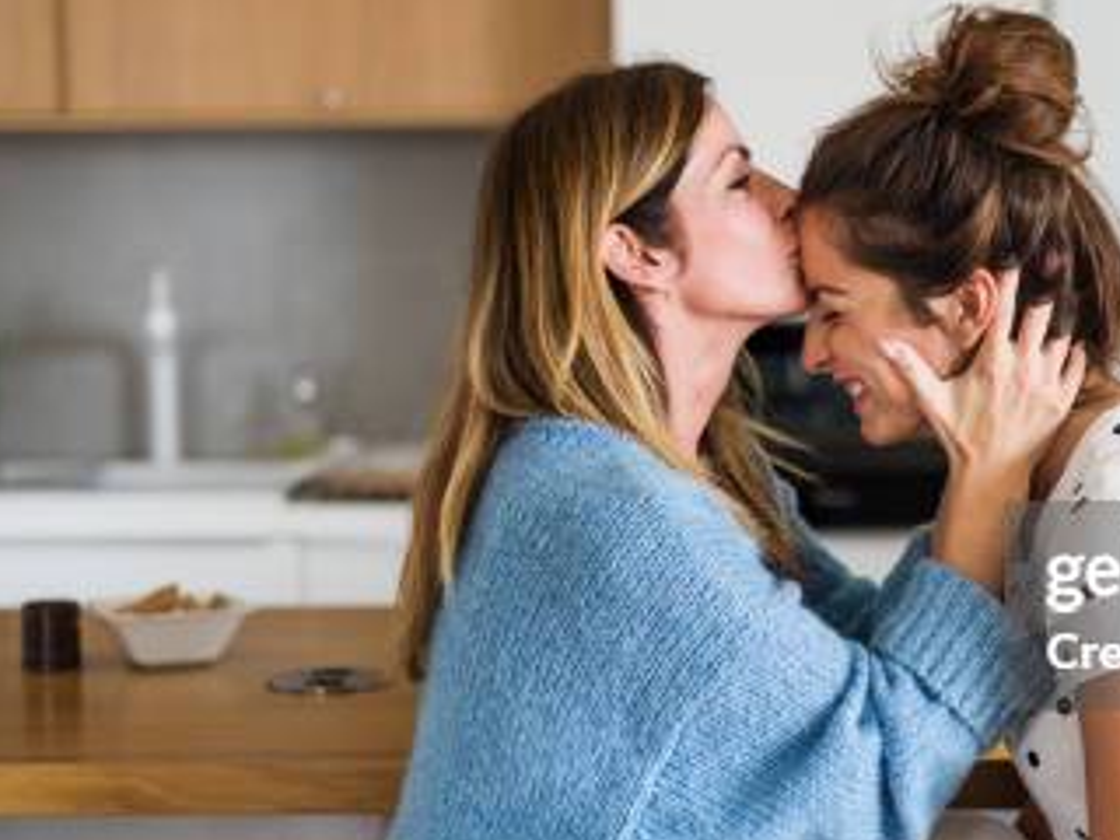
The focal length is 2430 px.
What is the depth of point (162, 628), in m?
2.545
